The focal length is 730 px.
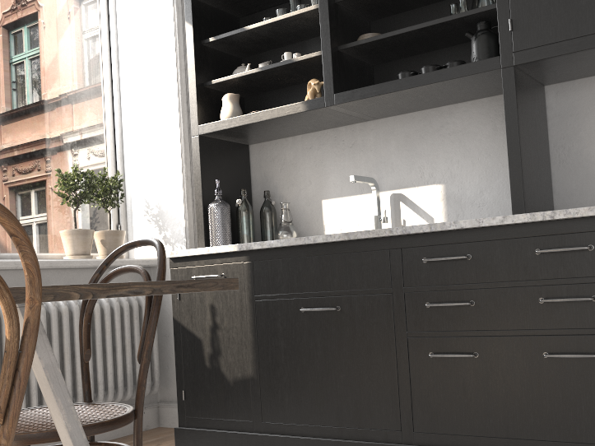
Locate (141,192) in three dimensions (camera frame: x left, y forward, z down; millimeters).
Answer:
(911, 4284, -179)

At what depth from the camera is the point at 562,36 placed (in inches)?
105

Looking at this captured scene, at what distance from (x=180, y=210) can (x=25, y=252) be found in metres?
2.99

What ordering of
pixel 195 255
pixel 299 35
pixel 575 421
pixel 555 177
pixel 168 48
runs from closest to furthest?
pixel 575 421
pixel 555 177
pixel 195 255
pixel 299 35
pixel 168 48

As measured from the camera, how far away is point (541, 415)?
246 centimetres

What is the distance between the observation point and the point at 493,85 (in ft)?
10.0

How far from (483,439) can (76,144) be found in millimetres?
2771

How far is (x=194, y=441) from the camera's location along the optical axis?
334 centimetres

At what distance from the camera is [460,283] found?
8.68 feet

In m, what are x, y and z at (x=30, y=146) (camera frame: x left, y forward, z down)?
(1.42, 3.91, -0.41)

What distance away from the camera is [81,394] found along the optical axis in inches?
138

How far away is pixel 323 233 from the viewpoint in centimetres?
372

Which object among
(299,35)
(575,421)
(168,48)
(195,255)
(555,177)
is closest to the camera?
(575,421)

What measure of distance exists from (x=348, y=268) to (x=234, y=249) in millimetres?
571

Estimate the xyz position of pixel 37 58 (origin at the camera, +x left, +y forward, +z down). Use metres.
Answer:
(1.40, 4.01, -0.89)

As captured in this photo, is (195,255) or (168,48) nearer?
(195,255)

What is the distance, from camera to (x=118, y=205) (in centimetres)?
408

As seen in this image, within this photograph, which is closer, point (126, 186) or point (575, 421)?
point (575, 421)

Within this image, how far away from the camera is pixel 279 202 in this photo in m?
3.88

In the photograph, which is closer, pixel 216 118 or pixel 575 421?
pixel 575 421

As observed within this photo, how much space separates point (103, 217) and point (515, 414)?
8.76ft

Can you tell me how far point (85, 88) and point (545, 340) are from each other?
9.77 ft

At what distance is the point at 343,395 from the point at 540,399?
79 cm
